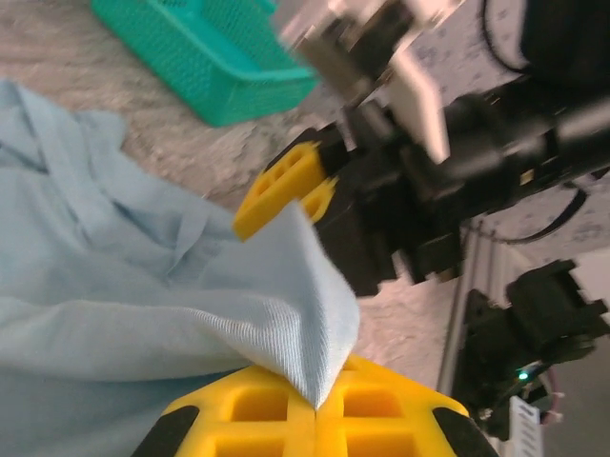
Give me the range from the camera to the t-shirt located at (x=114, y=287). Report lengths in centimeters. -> 27.5cm.
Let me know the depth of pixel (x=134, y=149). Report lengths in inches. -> 16.3in from the camera.
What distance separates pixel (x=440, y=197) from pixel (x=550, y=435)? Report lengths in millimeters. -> I'd say 446mm.
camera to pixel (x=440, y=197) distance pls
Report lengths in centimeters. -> It's 13.9cm away.
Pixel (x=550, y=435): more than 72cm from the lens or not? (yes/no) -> No
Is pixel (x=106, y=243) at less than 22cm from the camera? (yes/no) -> No
